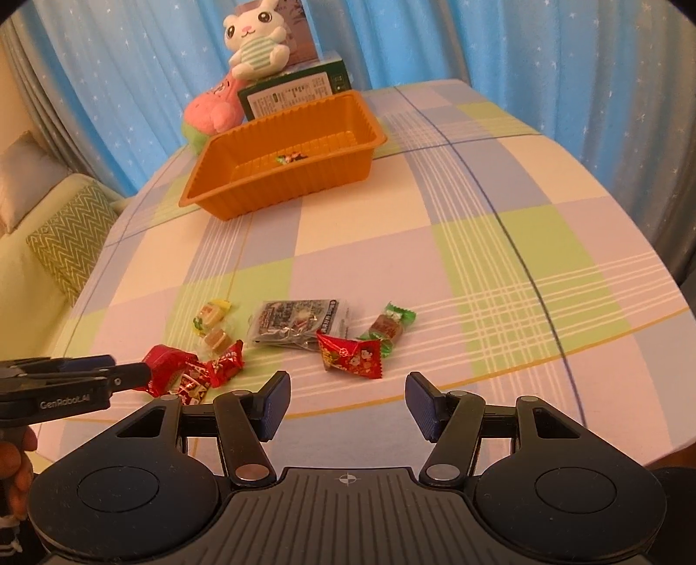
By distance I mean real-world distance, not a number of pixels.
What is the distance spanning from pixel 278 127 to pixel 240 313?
344mm

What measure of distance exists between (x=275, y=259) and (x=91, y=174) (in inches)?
58.44

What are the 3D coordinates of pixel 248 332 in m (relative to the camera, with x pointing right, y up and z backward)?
(-0.082, -0.026, -0.261)

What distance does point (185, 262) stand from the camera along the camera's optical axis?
38.3cm

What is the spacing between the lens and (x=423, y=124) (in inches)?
18.55

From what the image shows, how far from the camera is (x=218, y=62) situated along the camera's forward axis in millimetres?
728

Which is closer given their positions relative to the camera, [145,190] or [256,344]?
[256,344]

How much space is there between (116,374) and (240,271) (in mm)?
187

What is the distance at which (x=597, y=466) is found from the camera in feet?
0.157

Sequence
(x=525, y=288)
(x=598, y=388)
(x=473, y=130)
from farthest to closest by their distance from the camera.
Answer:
(x=473, y=130)
(x=525, y=288)
(x=598, y=388)

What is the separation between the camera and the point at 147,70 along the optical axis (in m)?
0.747

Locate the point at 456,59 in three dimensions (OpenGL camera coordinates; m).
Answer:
(0.263, 0.583, -0.593)

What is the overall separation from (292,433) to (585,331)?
0.236 m

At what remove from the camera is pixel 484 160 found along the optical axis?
1.224 ft

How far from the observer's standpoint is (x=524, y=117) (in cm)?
70.7

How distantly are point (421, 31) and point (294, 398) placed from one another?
2.871 ft

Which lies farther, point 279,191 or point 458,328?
point 279,191

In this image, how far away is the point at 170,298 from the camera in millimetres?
346

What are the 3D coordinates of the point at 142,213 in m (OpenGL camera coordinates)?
(-0.396, 0.170, -0.526)

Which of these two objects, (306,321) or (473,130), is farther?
(473,130)

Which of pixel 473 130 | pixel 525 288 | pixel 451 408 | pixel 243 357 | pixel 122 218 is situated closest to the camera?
pixel 451 408

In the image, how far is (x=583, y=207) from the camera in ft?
0.926

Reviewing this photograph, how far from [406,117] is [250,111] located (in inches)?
11.15
